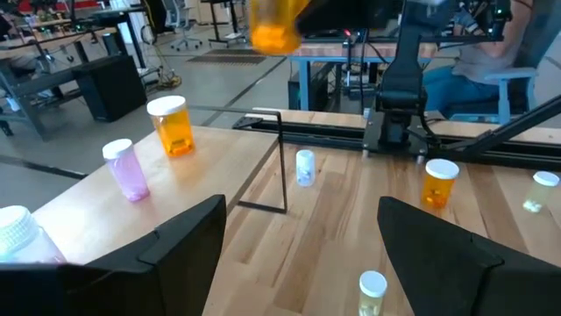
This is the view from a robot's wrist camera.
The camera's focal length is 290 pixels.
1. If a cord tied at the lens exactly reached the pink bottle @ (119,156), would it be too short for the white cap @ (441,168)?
yes
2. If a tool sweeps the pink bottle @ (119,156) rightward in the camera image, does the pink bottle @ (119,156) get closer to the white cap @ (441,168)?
yes
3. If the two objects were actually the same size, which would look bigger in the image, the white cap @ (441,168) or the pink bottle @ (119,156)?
the pink bottle
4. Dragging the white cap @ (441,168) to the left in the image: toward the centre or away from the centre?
toward the centre
